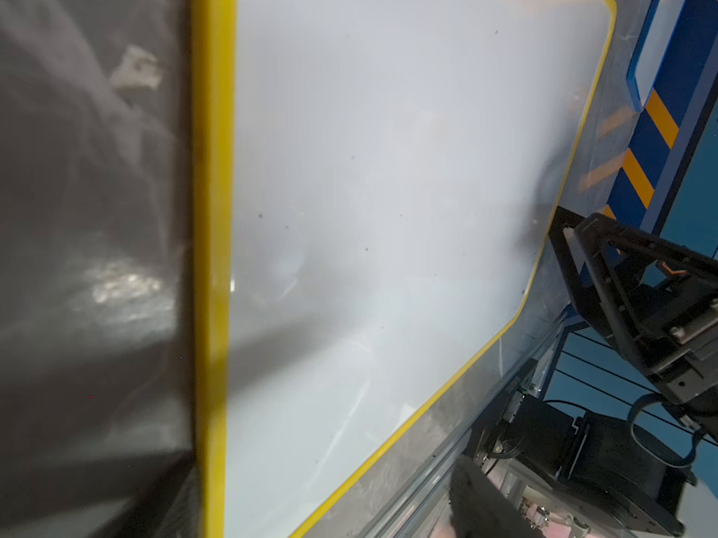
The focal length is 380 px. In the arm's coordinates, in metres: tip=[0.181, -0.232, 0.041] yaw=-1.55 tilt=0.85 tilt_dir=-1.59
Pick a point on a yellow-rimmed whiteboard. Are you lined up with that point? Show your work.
Yellow-rimmed whiteboard: pixel (398, 58)
Where the gripper would land, going straight down: (269, 428)
Gap right in the picture ≈ 0.046 m
Gap up in the picture ≈ 0.087 m
Picture right, in the arm's axes = (cos(yaw), sin(yaw)) = (cos(-1.55), sin(-1.55)) = (0.021, -1.000)
Picture up, in the arm's axes = (-sin(yaw), cos(yaw)) = (1.000, 0.021)
Move = gap right × picture right + gap up × picture up = 0.046 × (0.021, -1.000) + 0.087 × (1.000, 0.021) = (0.088, -0.044) m
Target = tip + move = (0.181, -0.232) + (0.088, -0.044) = (0.269, -0.276) m
Length of the move = √(0.088² + (-0.044)²) = 0.098 m
Lined up (within 0.02 m)? 0.098 ≥ 0.02, so no
